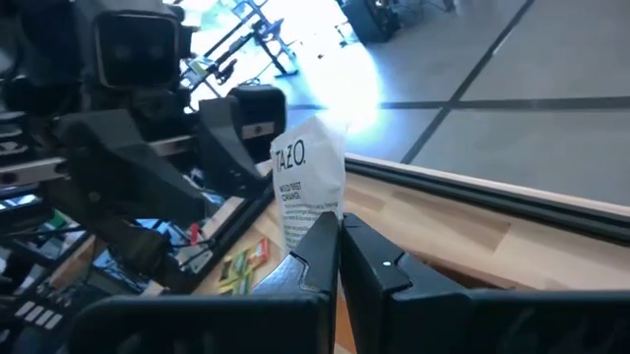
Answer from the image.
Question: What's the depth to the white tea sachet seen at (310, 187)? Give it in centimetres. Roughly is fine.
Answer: 11 centimetres

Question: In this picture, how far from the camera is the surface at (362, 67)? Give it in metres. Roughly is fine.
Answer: 3.19 metres

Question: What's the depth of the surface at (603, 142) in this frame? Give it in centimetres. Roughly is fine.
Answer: 123 centimetres

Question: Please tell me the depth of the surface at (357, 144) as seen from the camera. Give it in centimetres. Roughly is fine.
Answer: 225 centimetres

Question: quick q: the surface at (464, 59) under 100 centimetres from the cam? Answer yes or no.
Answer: no

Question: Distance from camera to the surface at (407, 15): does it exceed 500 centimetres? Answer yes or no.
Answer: no

